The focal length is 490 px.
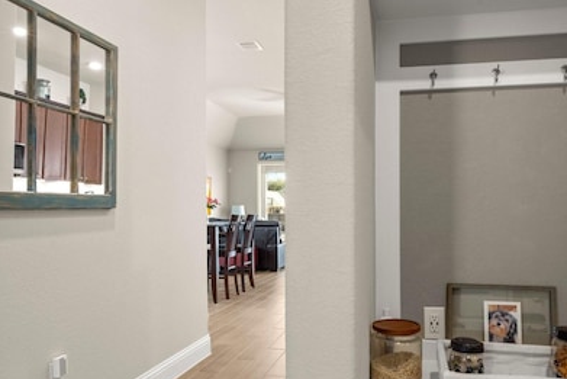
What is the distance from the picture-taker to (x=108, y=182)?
2.51 m

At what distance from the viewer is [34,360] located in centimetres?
203

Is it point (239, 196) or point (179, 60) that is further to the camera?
point (239, 196)

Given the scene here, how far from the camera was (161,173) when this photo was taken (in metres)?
3.07

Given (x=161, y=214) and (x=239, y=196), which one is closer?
(x=161, y=214)

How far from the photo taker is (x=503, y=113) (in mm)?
1507

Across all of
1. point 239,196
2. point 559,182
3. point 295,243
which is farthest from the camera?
point 239,196

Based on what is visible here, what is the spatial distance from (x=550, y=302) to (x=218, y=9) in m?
4.35

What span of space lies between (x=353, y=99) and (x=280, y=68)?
247 inches

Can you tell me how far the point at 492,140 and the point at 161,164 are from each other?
2094 mm

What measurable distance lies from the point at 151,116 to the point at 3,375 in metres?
1.60

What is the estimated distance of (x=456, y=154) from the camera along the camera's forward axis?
153 cm

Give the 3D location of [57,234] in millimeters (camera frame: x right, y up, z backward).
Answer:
(-980, -200, -2187)

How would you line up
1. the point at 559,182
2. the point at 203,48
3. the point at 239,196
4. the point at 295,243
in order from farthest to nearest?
1. the point at 239,196
2. the point at 203,48
3. the point at 559,182
4. the point at 295,243

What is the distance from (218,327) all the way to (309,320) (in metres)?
3.59

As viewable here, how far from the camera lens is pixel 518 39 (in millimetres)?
1504

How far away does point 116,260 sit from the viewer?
8.55ft

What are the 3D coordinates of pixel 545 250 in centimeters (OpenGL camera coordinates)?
(81, -19, -145)

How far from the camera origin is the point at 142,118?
2.88 meters

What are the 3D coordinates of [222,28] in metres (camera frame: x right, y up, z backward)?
(-0.65, 1.75, -5.50)

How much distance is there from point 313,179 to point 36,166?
4.70 feet

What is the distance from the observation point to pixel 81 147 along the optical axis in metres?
2.35
